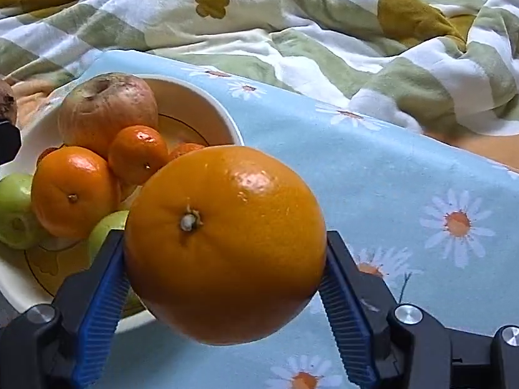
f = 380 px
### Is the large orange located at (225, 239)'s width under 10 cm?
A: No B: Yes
B

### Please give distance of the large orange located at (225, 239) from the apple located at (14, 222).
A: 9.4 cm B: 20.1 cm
B

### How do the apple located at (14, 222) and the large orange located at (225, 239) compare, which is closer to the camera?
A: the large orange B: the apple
A

